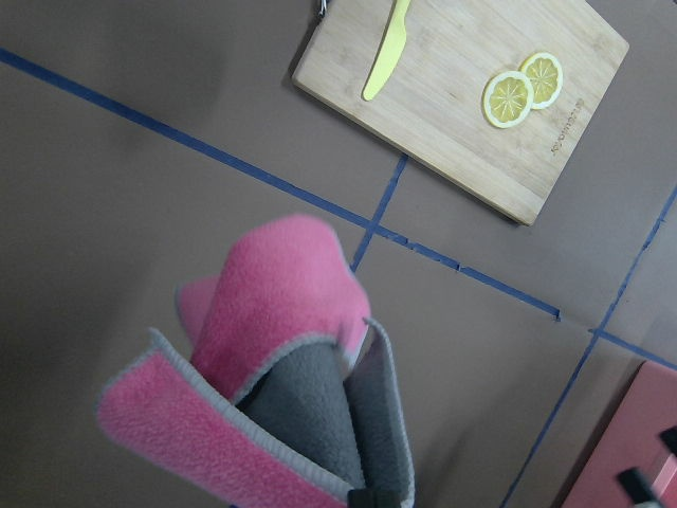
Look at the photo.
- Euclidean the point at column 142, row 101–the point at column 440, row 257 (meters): 0.354
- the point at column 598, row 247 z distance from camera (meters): 0.654
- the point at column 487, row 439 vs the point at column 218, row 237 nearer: point at column 218, row 237
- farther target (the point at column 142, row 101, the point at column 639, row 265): point at column 639, row 265
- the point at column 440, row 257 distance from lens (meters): 0.577
